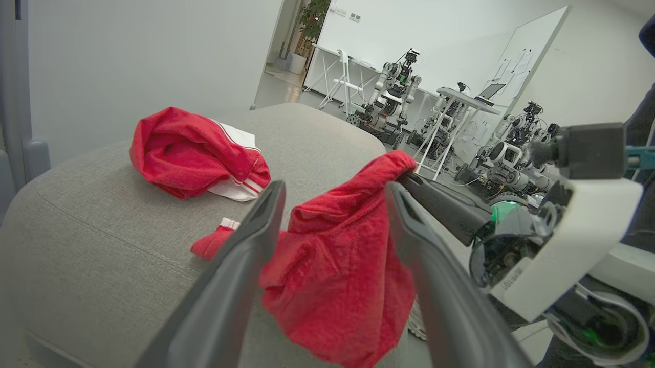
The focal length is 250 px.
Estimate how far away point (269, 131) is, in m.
0.634
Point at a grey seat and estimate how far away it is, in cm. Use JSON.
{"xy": [101, 267], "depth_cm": 25.9}
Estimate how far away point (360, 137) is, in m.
0.936
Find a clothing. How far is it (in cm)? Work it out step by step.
Position in the image: (194, 155)
Opposite edges: (188, 197), (214, 121)
Apparent size = sqrt((214 - 188)^2 + (197 - 121)^2) = 80 px
Real size: about 10.4 cm
Depth = focal length * real size / apparent size = 250 * 10.4 / 80 = 32.5 cm
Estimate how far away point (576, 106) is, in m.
2.684
